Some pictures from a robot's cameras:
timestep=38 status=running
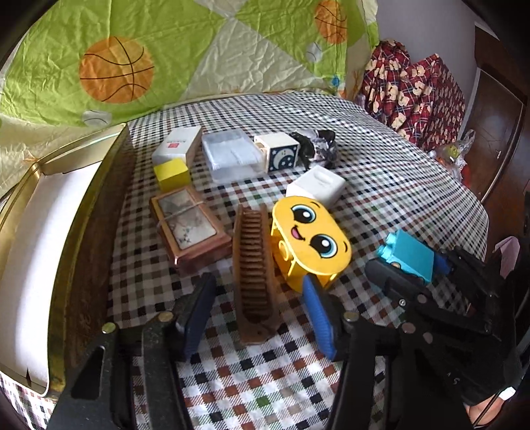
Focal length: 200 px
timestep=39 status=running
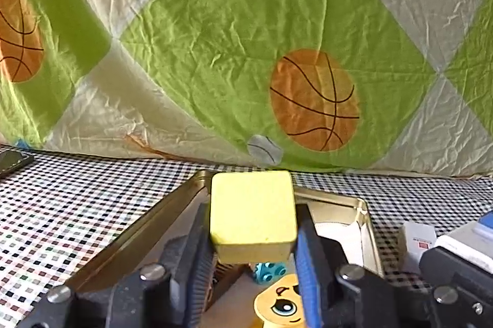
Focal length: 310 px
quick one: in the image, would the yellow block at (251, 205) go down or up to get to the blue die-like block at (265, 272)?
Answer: down
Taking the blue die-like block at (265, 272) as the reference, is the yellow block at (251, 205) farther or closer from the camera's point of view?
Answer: closer
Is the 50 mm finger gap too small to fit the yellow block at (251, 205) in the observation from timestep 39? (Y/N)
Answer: N
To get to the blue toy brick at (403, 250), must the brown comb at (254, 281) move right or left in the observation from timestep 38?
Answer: right
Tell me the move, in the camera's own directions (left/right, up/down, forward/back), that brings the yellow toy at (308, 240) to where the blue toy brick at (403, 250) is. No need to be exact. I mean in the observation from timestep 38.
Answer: right: 71 mm / down: 8 mm / back: 1 mm
